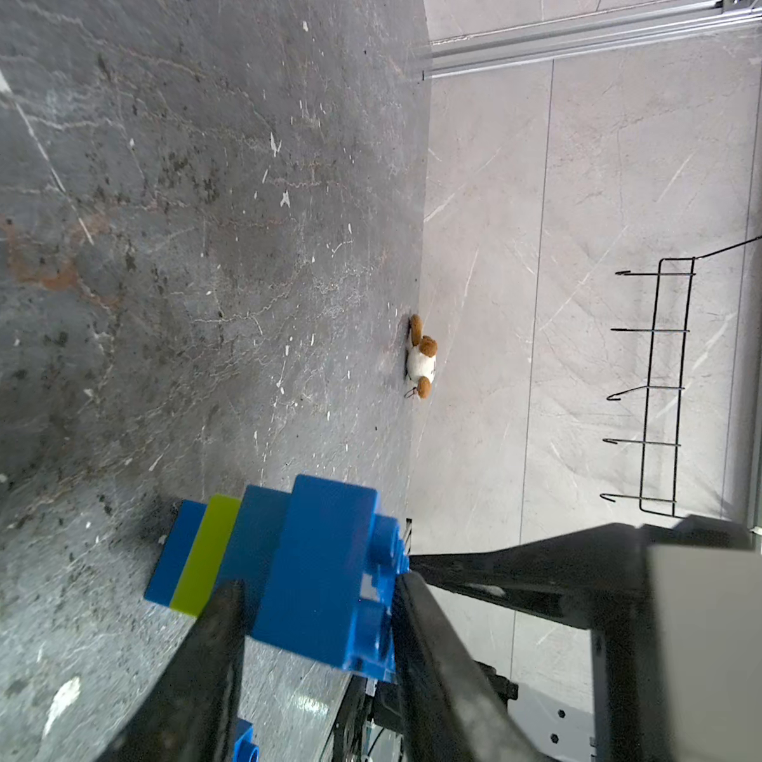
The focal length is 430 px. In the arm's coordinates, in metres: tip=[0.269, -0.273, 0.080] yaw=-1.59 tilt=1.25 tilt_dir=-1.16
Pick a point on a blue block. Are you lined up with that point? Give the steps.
Blue block: at (178, 546)
Spot straight below the gripper: (318, 605)
Gap right in the image: about 0.028 m, ignoring height (the point only appears left of the landing spot because of the viewpoint)
Gap up in the image: about -0.009 m, ignoring height (the point only appears above the landing spot because of the viewpoint)
Image right, in the arm's axes = (cos(yaw), sin(yaw)) = (cos(-1.59), sin(-1.59)) = (-0.019, -1.000)
Image up, in the arm's axes = (-sin(yaw), cos(yaw)) = (1.000, -0.019)
Move = gap right * image right + gap up * image up = 0.028 * (-0.019, -1.000) + (-0.009) * (1.000, -0.019) = (-0.010, -0.028) m
Goal = tip + move = (0.269, -0.273) + (-0.010, -0.028) = (0.259, -0.301) m
Length of the move = sqrt((-0.010)^2 + (-0.028)^2) = 0.030 m
Lined up (within 0.02 m)? 0.030 >= 0.02, so no
